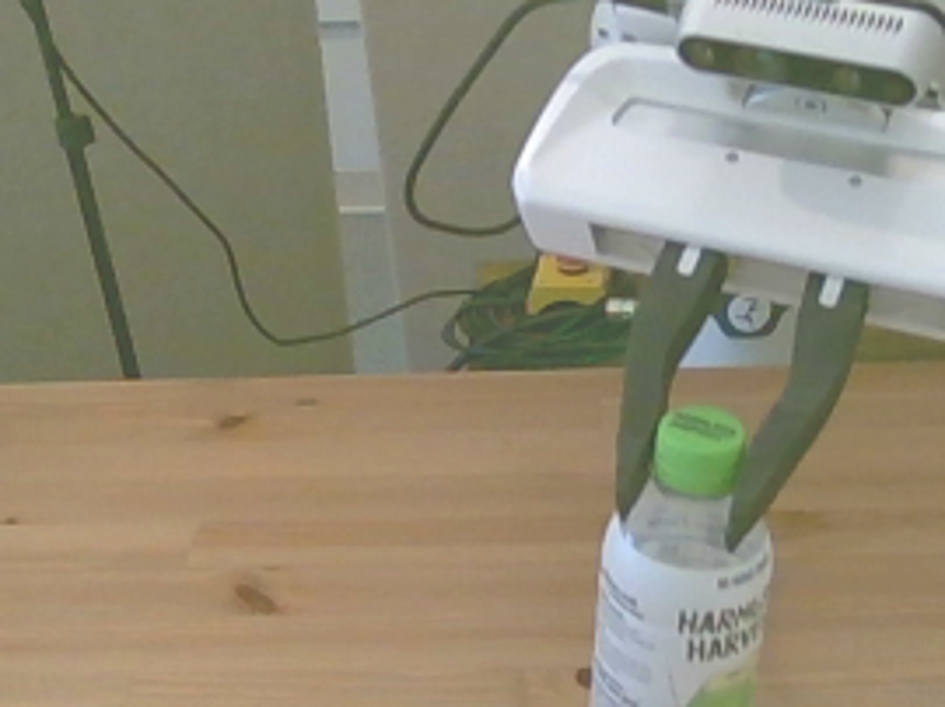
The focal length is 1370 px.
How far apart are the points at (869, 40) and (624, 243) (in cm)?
11.3
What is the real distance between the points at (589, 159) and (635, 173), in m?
0.019
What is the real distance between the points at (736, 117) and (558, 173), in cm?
6.9
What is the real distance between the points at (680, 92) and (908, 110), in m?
0.082
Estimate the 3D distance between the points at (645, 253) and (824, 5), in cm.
10.8
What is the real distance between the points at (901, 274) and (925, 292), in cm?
1.0
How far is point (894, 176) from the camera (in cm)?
48.2
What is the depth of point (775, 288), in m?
0.503
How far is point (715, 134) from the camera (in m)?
0.505
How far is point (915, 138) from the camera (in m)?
0.484
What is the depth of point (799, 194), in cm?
48.3
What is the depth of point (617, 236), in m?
0.518
